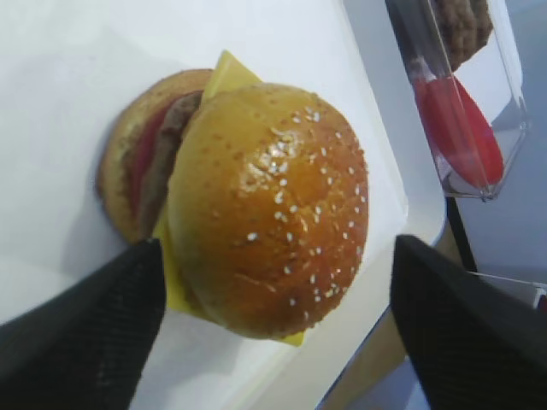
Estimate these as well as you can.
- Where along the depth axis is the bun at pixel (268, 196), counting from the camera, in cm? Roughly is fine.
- Around 11 cm.
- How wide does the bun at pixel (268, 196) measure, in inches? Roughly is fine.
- Around 3 in.
